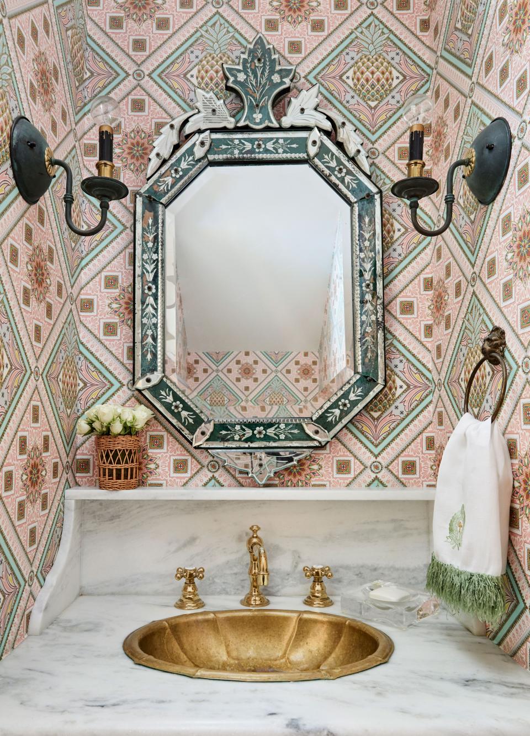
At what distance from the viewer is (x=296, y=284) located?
4.83 ft

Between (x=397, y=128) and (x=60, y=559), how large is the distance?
1331 millimetres

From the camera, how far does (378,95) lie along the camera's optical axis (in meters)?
1.55

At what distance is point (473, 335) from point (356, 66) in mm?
794

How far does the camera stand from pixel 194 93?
1.54m

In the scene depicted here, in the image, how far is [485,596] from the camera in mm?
1021

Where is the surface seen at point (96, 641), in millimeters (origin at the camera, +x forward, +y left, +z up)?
(1164, 327, -532)

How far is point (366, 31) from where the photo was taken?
5.11 feet

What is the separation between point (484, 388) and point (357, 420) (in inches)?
14.4

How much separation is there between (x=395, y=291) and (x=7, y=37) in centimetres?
100

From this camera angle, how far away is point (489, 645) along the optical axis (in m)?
1.16

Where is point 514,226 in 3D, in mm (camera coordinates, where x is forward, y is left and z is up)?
(1095, -456, 258)

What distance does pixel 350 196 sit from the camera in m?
1.49

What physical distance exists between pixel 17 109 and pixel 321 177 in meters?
0.70

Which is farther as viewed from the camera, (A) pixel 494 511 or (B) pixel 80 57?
(B) pixel 80 57

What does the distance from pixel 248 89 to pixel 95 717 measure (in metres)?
1.37

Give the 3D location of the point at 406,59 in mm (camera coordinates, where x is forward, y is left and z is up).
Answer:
(1554, -365, 800)

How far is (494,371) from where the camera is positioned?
1164 millimetres

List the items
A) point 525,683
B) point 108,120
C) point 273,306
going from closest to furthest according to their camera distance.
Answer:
point 525,683, point 108,120, point 273,306

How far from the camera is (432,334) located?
152 centimetres

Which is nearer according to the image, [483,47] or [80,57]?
[483,47]

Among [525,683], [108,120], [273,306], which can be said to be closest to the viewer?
[525,683]
